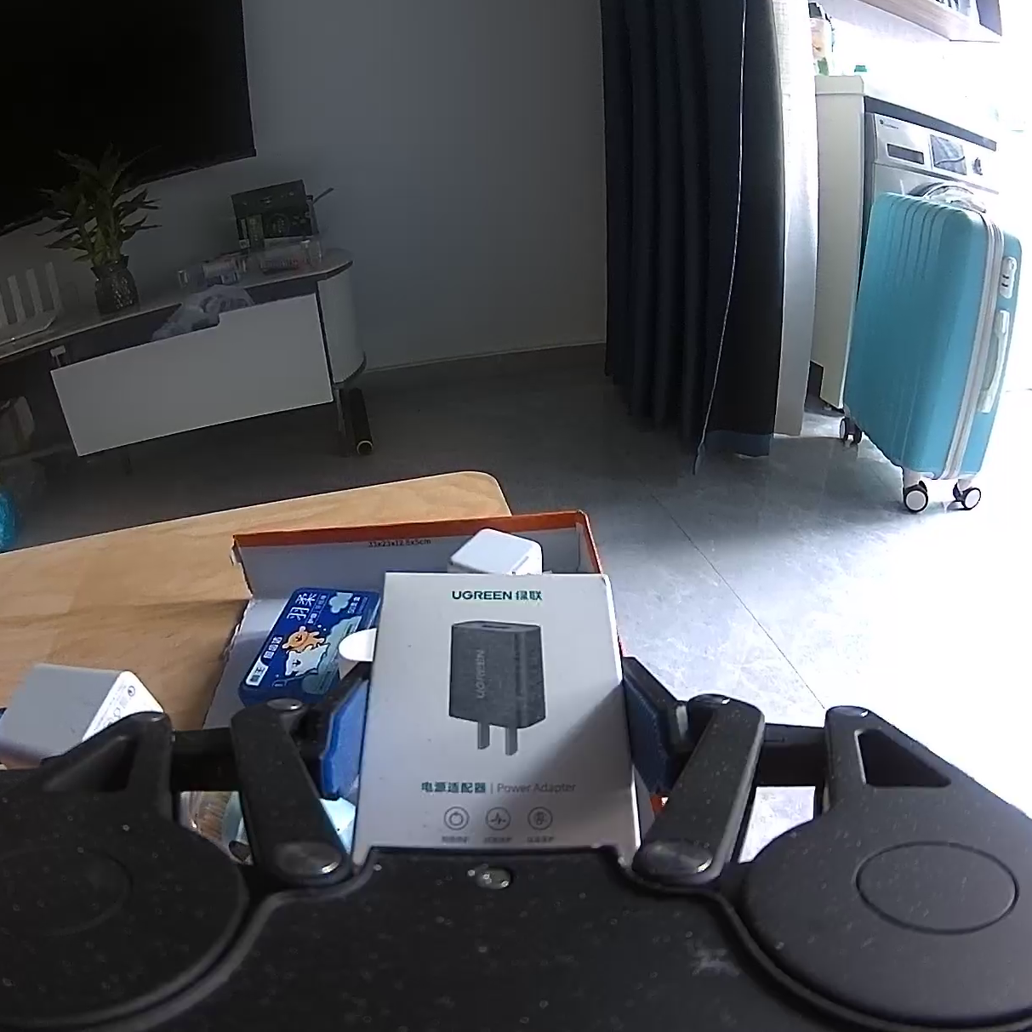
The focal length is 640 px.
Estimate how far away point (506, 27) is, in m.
1.225
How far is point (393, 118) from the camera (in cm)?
132.3
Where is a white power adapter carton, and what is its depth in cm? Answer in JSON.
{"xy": [499, 708], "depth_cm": 11.8}
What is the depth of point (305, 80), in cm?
122.4
